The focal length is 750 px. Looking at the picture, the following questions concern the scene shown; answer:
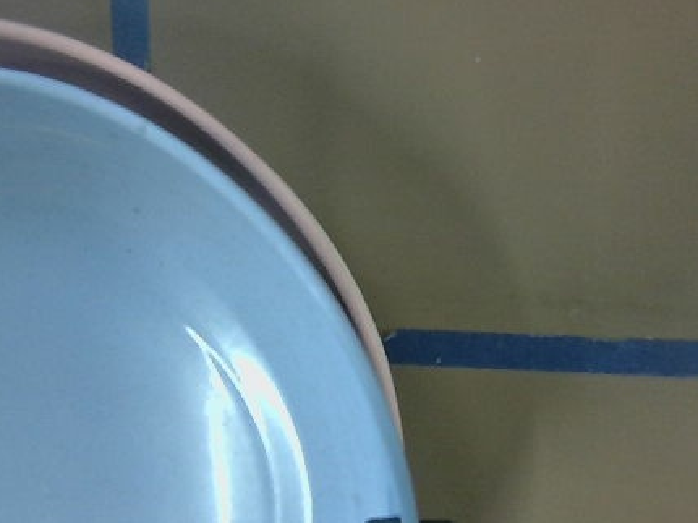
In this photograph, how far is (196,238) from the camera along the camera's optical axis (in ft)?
0.54

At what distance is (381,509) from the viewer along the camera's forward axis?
0.16 meters

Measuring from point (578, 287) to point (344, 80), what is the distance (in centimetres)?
7.9

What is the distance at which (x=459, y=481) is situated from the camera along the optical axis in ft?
0.67

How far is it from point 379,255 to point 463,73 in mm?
50

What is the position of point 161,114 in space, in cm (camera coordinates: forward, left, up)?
(17.2, 4.2, 3.3)

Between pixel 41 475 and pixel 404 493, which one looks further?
pixel 41 475

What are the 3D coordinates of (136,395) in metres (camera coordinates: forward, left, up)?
(0.190, 0.054, -0.034)

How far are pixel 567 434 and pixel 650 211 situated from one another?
62mm

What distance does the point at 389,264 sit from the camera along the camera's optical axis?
197 millimetres

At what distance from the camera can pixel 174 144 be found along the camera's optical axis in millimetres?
163

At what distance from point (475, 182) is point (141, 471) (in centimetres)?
11.3

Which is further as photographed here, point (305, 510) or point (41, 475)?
point (41, 475)

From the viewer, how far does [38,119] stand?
162 mm

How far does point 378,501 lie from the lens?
0.16 meters

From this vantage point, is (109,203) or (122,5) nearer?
(109,203)

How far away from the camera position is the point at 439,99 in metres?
0.19

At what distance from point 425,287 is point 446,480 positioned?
5.4 cm

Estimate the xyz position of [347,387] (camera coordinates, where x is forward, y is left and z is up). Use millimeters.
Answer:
(154, 0, -26)

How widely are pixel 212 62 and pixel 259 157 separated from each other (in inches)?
1.05

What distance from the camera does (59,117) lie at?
161 mm
